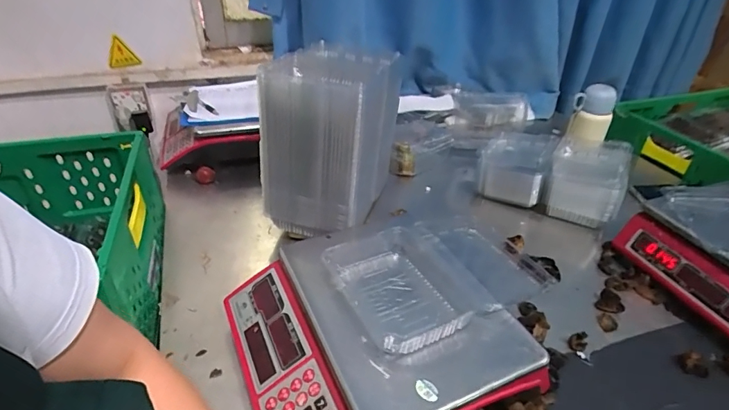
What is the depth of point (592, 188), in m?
0.786
